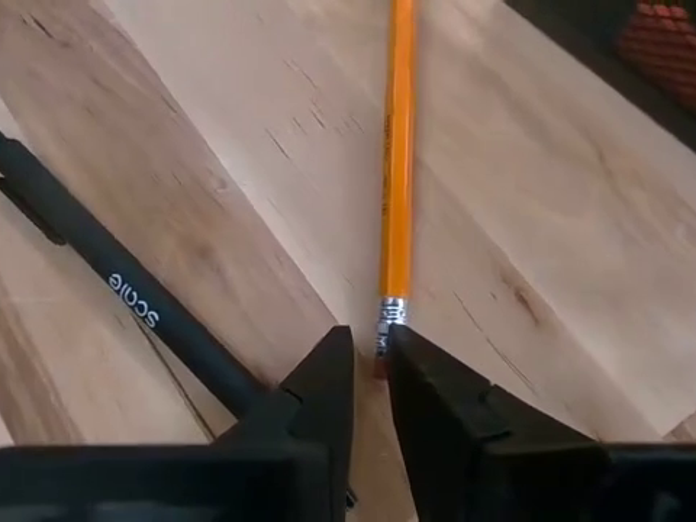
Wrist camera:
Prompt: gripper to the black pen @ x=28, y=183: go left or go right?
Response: Left.

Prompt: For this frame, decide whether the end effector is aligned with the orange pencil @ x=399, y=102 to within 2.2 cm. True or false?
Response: False.

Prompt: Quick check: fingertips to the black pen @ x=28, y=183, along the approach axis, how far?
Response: About 1.8 cm.

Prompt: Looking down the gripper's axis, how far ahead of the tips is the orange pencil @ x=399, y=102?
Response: About 2.0 cm.

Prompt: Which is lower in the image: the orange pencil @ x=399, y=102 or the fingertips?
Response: The fingertips.

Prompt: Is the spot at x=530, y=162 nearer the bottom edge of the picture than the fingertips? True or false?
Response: False.

